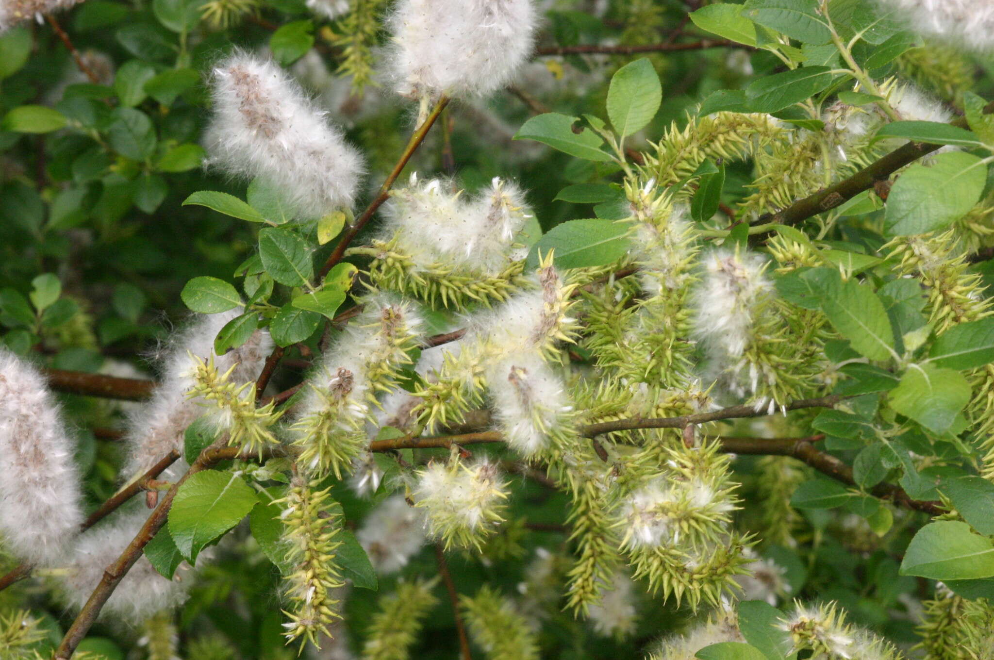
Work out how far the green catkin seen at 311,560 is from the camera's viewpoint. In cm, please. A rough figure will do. 32cm or so.
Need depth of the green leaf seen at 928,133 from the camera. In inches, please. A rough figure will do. About 12in.
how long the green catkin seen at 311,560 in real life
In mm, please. About 47mm, I think.
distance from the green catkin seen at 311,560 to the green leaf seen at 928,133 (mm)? Approximately 203mm.
